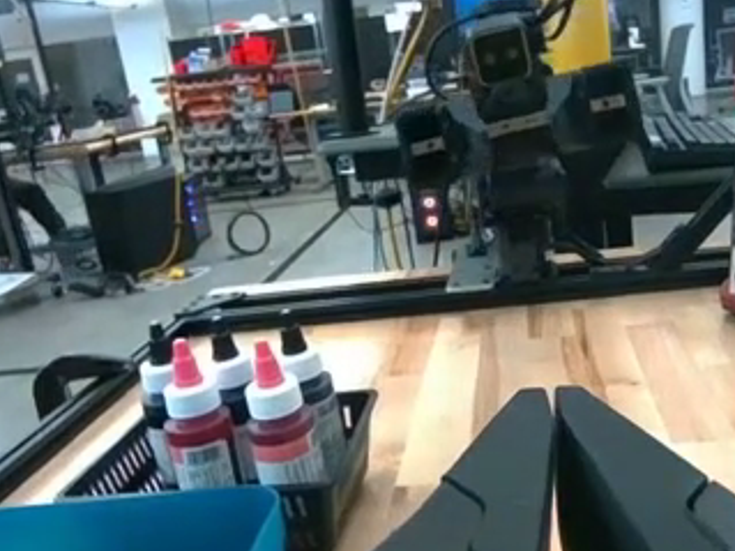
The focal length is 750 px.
The real-world distance between the surface at 206,494 and the surface at 132,91 is approximately 5.55 meters.
The real-world distance between the surface at 498,439 and the surface at 70,243 is approximately 5.44 meters.
The real-world distance between the surface at 526,340 and the surface at 314,77 is approximately 5.07 meters.
Out of the surface at 498,439 and the surface at 176,538, the one further from the camera is the surface at 176,538.
The distance between the lens and the surface at 132,91 is 5.52 meters.
The surface at 314,77 and the surface at 206,494 differ in depth, and the closer of them is the surface at 206,494.
